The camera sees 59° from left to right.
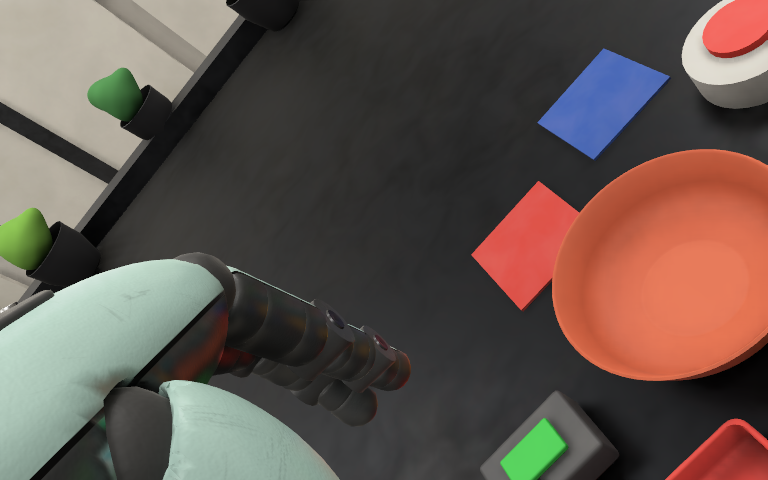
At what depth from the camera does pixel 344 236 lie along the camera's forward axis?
2.892ft

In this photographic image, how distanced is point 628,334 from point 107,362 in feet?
1.620

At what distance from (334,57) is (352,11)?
0.106 metres

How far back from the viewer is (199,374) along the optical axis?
95 millimetres

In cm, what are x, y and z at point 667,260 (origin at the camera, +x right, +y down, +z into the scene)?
(22.2, 1.6, 53.2)

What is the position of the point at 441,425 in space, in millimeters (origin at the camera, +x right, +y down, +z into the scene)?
(52, 169, 620)

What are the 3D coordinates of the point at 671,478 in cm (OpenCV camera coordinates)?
(18.2, 15.1, 43.0)

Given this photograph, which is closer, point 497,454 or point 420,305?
point 497,454

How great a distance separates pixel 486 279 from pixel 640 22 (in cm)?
30.5

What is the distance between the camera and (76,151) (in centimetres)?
308.9

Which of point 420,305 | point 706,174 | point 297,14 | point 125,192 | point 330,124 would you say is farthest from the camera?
point 125,192

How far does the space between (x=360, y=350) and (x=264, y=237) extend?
2.932ft

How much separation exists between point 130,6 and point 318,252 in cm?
250.0

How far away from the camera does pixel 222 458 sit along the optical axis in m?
0.074

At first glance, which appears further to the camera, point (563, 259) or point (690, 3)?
point (690, 3)

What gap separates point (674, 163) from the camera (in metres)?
0.519

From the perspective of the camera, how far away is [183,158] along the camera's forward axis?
57.79 inches

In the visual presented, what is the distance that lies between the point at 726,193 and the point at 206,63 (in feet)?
4.089

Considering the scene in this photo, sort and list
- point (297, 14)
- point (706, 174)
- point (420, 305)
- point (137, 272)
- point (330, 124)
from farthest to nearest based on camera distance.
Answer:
point (297, 14)
point (330, 124)
point (420, 305)
point (706, 174)
point (137, 272)

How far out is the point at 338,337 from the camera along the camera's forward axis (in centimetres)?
14.8

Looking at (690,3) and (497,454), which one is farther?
(690,3)

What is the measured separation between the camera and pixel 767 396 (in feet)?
1.452

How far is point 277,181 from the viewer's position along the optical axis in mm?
1095
